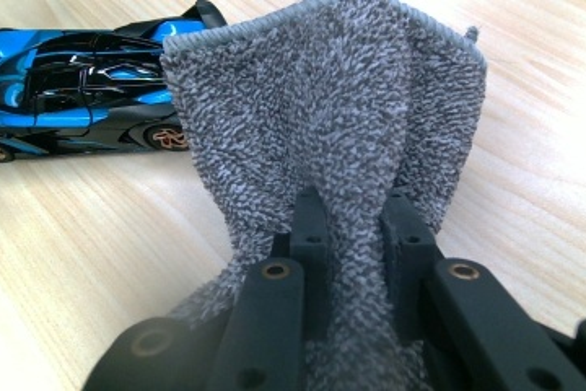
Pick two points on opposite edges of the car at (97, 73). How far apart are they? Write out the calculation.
Real size ≈ 5.7 cm
Endpoints: (95, 30), (103, 150)
Apparent size = √((103 − 95)² + (150 − 30)²) = 120 px
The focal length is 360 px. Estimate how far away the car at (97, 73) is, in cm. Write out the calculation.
Distance = focal length × real size / apparent size = 360 × 5.7 / 120 = 17.1 cm
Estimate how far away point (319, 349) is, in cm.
7.4
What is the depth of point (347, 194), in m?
0.086
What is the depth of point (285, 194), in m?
0.098
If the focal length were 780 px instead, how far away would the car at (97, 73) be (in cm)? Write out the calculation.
Distance = focal length × real size / apparent size = 780 × 5.7 / 120 = 37.0 cm
